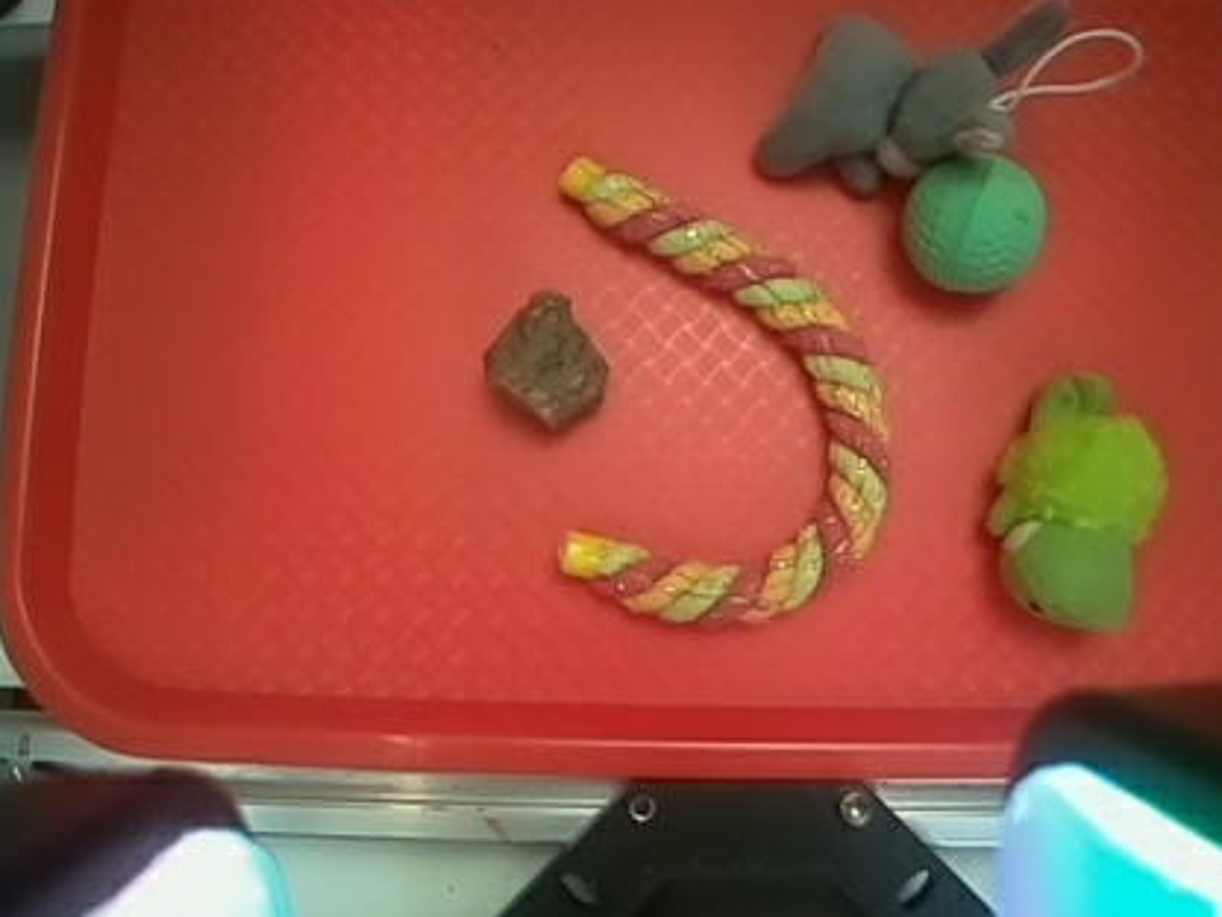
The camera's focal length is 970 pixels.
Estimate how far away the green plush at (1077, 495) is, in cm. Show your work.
Real span: about 7.0 cm
Endpoints: (1042, 615), (1109, 390)
Span in pixels = sqrt((1109 - 1042)^2 + (615 - 390)^2) = 235 px
Depth = focal length * real span / span in pixels = 970 * 7.0 / 235 = 28.9 cm
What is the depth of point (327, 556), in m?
0.291
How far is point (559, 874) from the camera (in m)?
0.269
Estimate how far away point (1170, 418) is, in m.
0.305
